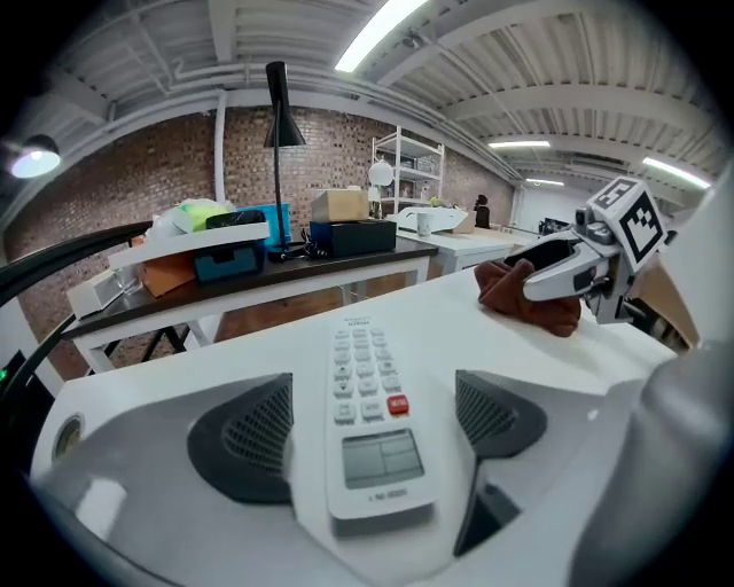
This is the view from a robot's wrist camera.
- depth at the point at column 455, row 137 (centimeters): 268.4
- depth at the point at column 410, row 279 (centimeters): 65.7
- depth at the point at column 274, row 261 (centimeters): 40.1
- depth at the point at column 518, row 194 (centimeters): 432.1
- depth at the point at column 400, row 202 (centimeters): 239.4
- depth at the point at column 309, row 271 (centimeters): 36.6
